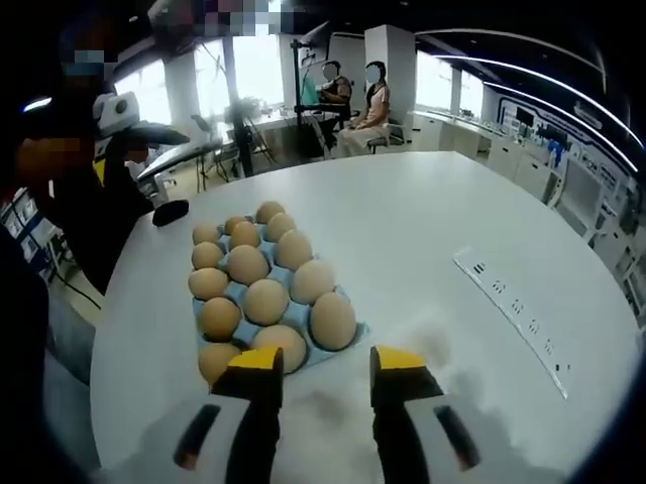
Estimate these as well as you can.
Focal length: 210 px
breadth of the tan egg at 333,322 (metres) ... 0.037
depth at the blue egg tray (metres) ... 0.169
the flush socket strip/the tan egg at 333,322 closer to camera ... tan egg
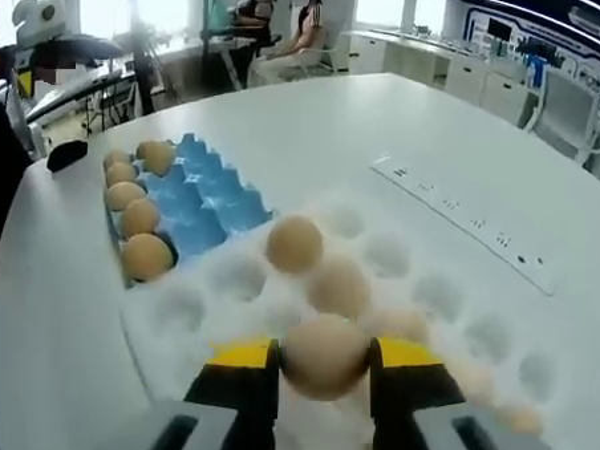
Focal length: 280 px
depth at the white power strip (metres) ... 0.245
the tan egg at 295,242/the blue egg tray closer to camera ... tan egg
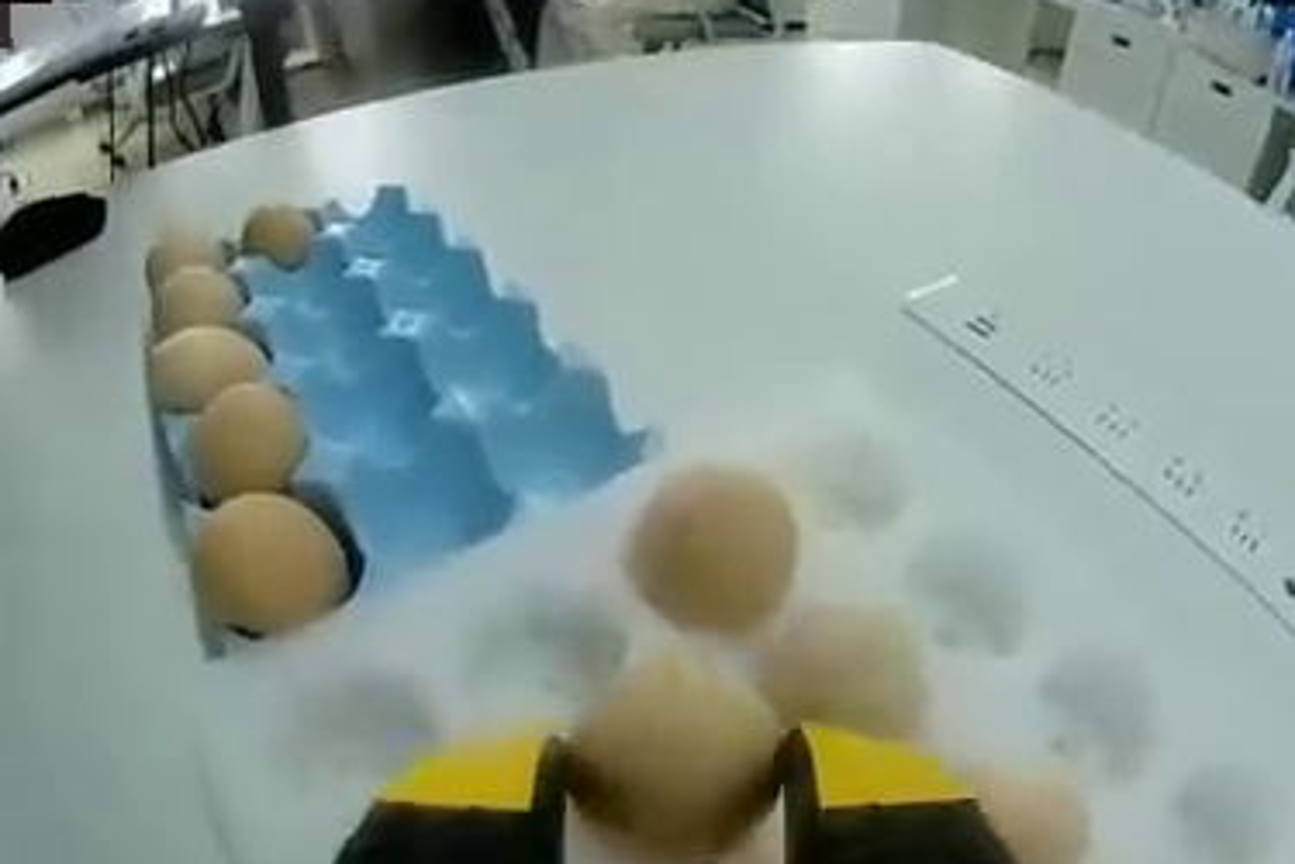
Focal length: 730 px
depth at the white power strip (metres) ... 0.314
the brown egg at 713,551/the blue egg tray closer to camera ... brown egg
